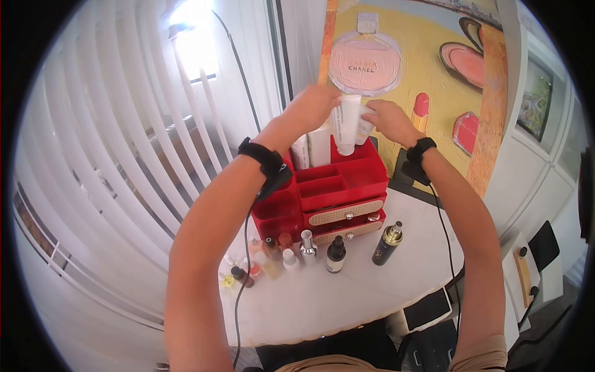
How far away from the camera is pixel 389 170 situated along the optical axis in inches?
33.57

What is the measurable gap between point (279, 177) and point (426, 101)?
0.79 m

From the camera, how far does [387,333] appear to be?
1.795 ft

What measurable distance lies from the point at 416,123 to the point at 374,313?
77.1 centimetres

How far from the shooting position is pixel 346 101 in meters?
0.33

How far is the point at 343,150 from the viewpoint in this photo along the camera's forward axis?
44.8 centimetres

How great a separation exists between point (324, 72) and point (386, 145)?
0.50m

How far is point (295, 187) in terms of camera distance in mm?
437

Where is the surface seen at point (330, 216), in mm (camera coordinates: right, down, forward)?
(61, 50, 451)

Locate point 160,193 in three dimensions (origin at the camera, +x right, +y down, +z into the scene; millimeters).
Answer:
(-601, -8, 624)

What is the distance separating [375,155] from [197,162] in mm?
645

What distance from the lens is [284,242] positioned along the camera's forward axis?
438mm

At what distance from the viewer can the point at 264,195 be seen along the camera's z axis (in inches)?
11.50

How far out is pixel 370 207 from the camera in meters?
0.46

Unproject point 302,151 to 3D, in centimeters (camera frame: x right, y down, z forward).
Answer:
(-0.4, -10.3, 44.0)

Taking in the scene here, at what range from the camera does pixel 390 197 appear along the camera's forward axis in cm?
60.5

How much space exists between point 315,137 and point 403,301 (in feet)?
1.57
